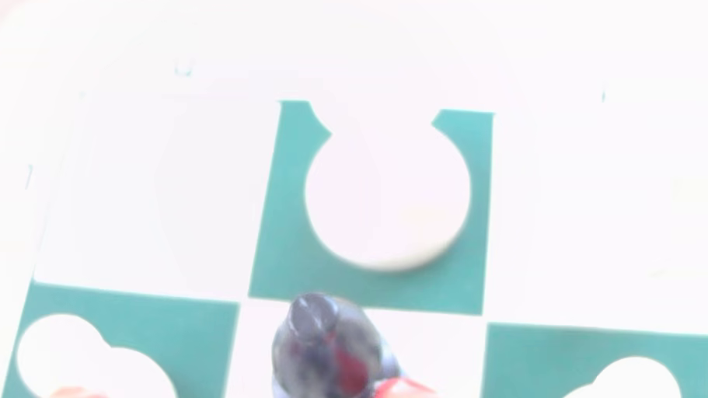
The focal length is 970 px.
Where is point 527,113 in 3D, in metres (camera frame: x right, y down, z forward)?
(0.029, -0.014, 0.160)

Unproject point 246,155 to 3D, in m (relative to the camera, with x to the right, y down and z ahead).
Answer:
(-0.018, -0.007, 0.160)

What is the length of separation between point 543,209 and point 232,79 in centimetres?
5.9

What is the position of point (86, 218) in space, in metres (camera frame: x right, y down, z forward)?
(-0.045, 0.003, 0.158)

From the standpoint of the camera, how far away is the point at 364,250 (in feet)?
0.477

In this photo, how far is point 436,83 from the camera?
0.538 feet

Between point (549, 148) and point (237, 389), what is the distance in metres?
0.064

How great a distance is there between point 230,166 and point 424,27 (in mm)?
43

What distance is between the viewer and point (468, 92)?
0.533 ft

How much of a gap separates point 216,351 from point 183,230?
0.072 feet

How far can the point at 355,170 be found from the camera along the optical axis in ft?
0.474

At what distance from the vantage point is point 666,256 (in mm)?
145

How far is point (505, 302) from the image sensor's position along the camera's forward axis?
0.474ft

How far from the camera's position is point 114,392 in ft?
0.430

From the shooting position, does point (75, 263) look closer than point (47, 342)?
No

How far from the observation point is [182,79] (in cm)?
16.9

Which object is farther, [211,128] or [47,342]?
[211,128]

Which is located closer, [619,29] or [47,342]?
[47,342]

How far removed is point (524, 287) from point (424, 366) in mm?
20

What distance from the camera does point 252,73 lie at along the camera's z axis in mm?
168
